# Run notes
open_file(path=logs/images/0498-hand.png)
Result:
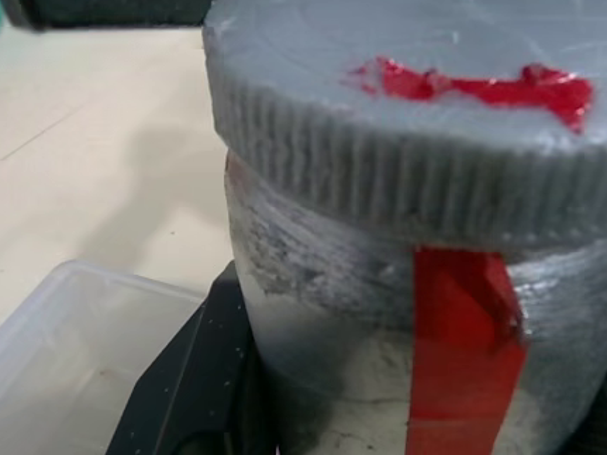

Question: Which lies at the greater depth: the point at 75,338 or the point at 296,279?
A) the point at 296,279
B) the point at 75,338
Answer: B

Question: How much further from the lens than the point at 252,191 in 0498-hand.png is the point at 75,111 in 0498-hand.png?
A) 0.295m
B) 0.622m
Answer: A

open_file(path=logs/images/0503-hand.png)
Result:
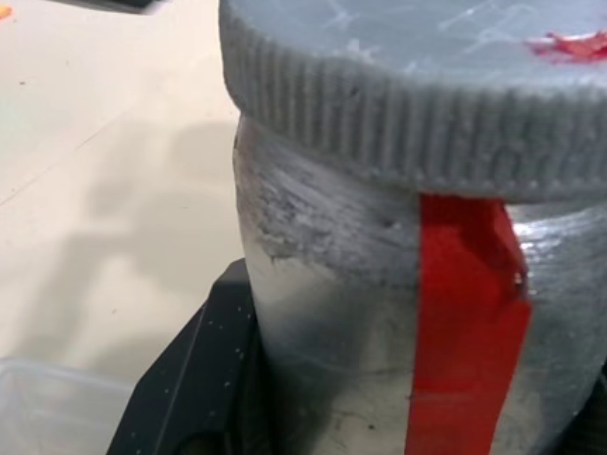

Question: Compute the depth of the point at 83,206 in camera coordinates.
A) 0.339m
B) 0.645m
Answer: A

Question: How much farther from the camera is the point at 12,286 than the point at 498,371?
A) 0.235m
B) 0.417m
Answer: A

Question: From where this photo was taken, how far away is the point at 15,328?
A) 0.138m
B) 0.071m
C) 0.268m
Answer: C

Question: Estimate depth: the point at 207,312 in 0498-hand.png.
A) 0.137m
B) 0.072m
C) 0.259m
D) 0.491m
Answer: B

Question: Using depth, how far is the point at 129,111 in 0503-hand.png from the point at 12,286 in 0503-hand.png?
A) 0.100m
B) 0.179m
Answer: B

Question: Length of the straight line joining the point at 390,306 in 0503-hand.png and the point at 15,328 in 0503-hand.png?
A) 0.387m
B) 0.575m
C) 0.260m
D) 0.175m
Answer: C

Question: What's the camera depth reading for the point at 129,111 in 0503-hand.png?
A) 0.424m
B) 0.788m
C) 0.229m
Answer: A

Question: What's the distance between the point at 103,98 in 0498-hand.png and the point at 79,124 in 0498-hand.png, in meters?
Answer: 0.029m

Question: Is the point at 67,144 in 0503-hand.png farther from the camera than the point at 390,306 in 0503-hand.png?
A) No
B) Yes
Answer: B

